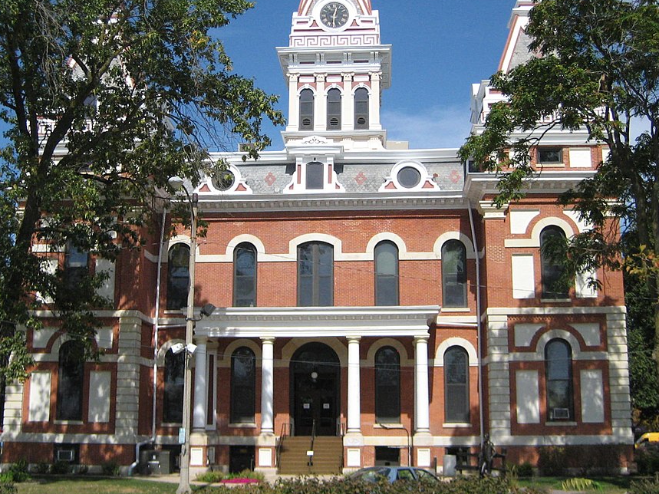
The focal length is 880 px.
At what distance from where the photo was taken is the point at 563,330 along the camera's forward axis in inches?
1242

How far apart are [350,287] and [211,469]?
28.1ft

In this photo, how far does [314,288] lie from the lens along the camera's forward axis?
3446 cm

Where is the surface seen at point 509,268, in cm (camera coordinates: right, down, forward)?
(645, 78, 3196)

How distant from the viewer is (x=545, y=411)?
3111 cm

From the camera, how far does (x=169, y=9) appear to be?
24.4 metres

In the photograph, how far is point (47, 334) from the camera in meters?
33.1

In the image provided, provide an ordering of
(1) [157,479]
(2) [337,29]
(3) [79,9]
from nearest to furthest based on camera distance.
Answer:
(3) [79,9] → (1) [157,479] → (2) [337,29]

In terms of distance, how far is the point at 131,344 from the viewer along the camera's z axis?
32.6m

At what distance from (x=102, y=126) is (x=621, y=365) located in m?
19.3

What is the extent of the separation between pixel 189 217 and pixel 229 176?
256cm

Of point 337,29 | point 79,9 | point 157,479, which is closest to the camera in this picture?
point 79,9

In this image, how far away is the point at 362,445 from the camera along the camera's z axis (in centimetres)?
3217

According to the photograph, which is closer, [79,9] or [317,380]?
[79,9]

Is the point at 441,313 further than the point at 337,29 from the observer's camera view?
No

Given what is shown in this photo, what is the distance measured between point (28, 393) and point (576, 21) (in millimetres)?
23076

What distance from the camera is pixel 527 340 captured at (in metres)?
31.5

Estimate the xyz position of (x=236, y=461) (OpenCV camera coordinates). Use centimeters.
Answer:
(-349, 805, 3326)

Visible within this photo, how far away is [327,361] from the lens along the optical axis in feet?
113

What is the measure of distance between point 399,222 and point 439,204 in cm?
171

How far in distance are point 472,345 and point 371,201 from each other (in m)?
6.70

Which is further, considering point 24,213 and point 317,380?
point 317,380

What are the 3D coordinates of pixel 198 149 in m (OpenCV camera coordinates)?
(-3.98, -2.97, 26.55)
